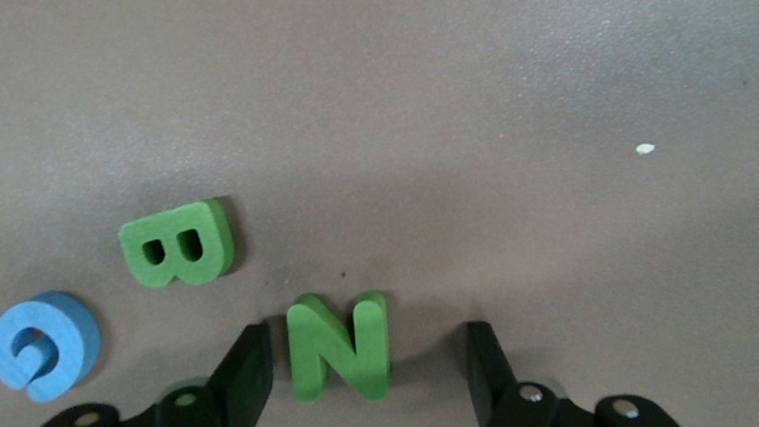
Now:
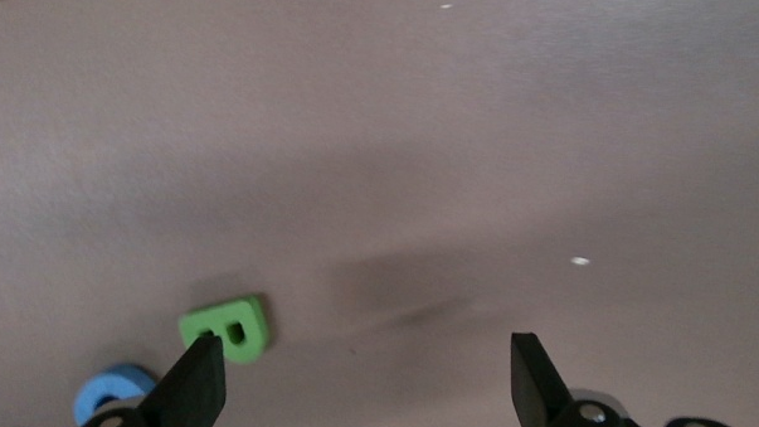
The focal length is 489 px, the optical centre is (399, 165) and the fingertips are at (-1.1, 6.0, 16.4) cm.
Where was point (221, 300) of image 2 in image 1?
[175, 204]
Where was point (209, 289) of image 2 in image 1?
[161, 190]
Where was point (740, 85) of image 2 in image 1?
out of view
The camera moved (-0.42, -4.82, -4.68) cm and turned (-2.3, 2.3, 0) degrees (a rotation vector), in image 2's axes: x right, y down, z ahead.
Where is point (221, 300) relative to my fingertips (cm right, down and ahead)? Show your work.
Same point in image 1: (175, 204)
Lens distortion: small
With the camera's turn undone = (175, 204) rotated by (2.3, -2.3, 0) degrees = (151, 185)
Parallax in y = 185 - 300 = -115 px
Pixels from centre = 185 - 165 = 20 px
Depth = (focal length · move down - pixels from centre · move ahead) / parallax = (489 · (-4.82) - 20 · (-4.68)) / (-115) = (-2356.98 - (-93.6)) / (-115) = -2263.38 / (-115) = 19.7 cm
Right of the camera = (x - centre x) · depth / focal length = (221 - 399) · 19.7 / 489 = -7.2 cm
Down from the camera = (y - centre y) · depth / focal length = (300 - 165) · 19.7 / 489 = 5.4 cm
Offset = (right, down, depth) - fingertips = (-7.2, 5.4, 19.7) - (-1.1, 6.0, 16.4) = (-6.1, -0.6, 3.3) cm
Between the fingers? no
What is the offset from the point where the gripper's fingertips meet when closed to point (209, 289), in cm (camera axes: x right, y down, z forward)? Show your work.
Same point in image 1: (161, 190)
Lens distortion: small
With the camera's turn undone = (161, 190) rotated by (2.3, -2.3, 0) degrees = (137, 171)
Parallax in y = 171 - 289 = -118 px
Pixels from centre = 171 - 165 = 6 px
Depth = (focal length · move down - pixels from centre · move ahead) / parallax = (489 · (-4.82) - 6 · (-4.68)) / (-118) = (-2356.98 - (-28.08)) / (-118) = -2328.9 / (-118) = 19.7 cm
Right of the camera = (x - centre x) · depth / focal length = (209 - 399) · 19.7 / 489 = -7.7 cm
Down from the camera = (y - centre y) · depth / focal length = (289 - 165) · 19.7 / 489 = 5.0 cm
Offset = (right, down, depth) - fingertips = (-7.7, 5.0, 19.7) - (-1.1, 6.0, 16.4) = (-6.6, -1.0, 3.3) cm
Between the fingers? no
